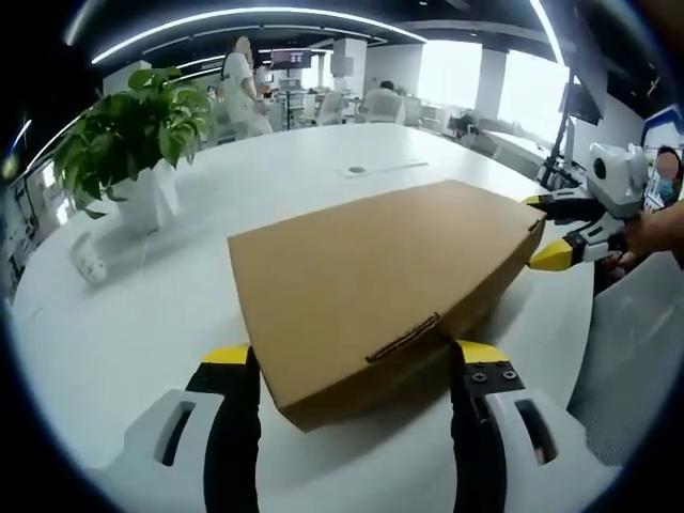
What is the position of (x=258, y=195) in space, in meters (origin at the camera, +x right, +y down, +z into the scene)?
(-0.188, -0.108, 0.423)

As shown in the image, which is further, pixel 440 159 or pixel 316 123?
pixel 316 123

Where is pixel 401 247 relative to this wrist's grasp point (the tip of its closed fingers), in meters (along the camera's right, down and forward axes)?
(0.035, -0.051, 0.019)

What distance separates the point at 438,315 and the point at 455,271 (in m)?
0.035

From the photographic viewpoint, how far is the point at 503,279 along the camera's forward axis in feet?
0.452

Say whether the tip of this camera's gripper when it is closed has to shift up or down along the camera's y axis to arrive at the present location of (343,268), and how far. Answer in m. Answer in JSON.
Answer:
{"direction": "up", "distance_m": 0.039}

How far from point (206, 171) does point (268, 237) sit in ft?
1.857

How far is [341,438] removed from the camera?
137mm

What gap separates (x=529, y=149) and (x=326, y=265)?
260.3cm

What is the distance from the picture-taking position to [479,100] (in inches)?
139.39

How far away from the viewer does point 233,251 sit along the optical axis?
15.8 centimetres

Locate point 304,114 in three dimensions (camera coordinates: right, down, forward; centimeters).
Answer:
(-63.1, -178.6, 261.8)

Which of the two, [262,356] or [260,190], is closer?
[262,356]

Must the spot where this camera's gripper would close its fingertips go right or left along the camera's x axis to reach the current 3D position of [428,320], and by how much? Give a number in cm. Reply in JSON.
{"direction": "right", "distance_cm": 3.8}

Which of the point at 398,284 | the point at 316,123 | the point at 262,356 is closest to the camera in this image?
the point at 262,356

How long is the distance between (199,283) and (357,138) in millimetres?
756

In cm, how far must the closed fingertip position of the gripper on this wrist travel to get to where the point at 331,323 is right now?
3.1

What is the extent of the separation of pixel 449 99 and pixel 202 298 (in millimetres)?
5670

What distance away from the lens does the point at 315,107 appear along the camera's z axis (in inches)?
102.77

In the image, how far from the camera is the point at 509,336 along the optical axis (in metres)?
0.208

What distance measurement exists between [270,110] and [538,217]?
3199 millimetres

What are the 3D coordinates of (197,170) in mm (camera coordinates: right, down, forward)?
(-479, -243, 557)

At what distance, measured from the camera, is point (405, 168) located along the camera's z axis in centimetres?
57.3

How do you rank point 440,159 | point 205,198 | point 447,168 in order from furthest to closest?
point 440,159 > point 447,168 > point 205,198

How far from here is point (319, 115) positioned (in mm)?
2540

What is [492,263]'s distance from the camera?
125mm
